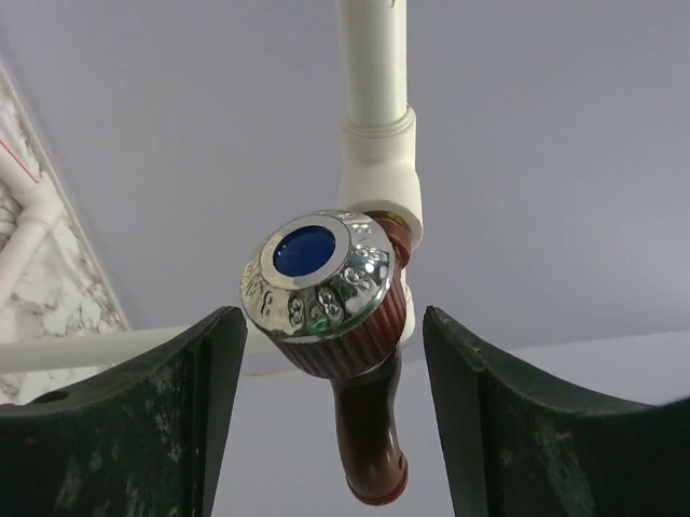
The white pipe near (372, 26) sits 10.2 centimetres from the gripper's fingertips.
